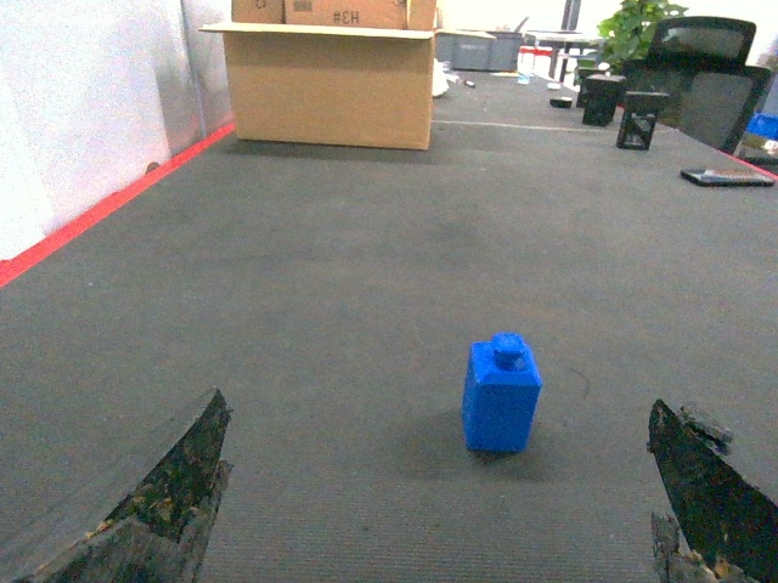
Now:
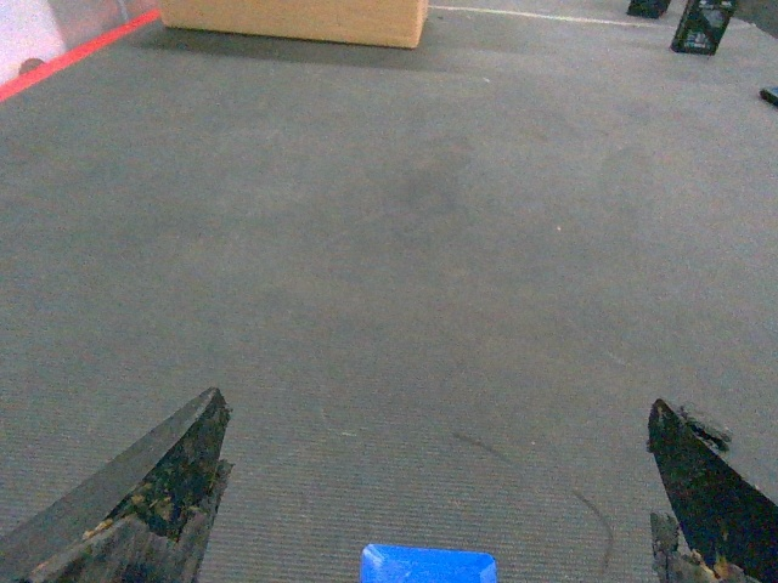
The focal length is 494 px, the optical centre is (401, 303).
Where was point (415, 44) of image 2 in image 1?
[426, 147]
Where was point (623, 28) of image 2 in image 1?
[579, 133]
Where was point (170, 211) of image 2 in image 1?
[290, 248]
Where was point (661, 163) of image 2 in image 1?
[611, 216]
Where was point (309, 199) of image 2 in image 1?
[378, 240]
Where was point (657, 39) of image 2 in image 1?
[605, 140]
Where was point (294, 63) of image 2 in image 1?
[341, 161]
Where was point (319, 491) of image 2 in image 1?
[426, 368]
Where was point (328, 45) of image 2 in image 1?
[362, 148]
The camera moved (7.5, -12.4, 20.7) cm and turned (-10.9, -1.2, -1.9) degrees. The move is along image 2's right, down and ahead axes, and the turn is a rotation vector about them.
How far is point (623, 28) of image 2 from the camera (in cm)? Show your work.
Same point in image 1: (579, 133)
Lens distortion: small
Without the rotation = (579, 133) rotated by (10.9, 1.2, 1.9) degrees = (615, 24)
Shift in x = 615 − 623 = -8 px, too small to triangulate
Depth ≈ 108.0 cm
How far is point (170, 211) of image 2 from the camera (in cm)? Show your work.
Same point in image 1: (290, 248)
Lens distortion: small
Without the rotation = (290, 248) rotated by (10.9, 1.2, 1.9) degrees = (300, 146)
Shift in x = 300 − 170 = 130 px
Pixels from centre = 300 − 401 = -101 px
Depth = (focal length × move right − pixels from centre × move ahead) / shift = (494 × 7.5 − (-101) × 20.7) / 130 = (3705 − (-2090.7)) / 130 = 5795.7 / 130 = 44.6 cm
